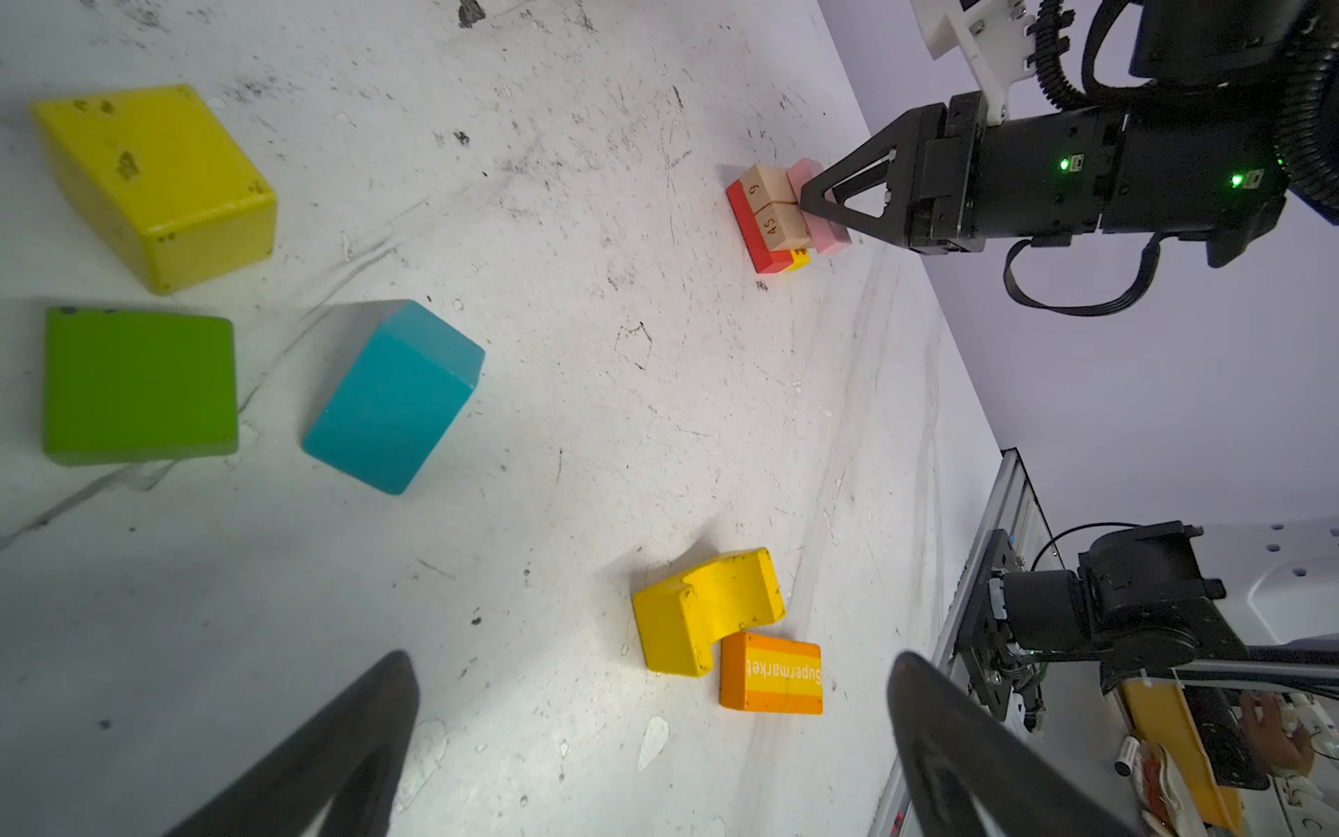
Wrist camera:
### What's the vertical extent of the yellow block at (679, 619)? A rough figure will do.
It stands 30 mm high.

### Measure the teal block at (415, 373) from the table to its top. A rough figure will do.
It stands 28 mm high.

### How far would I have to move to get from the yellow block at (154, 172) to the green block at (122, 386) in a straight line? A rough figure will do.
~45 mm

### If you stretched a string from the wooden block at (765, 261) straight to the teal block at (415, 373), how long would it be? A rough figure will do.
Around 250 mm, point to point.

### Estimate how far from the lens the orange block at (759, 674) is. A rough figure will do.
Estimated at 205 mm.

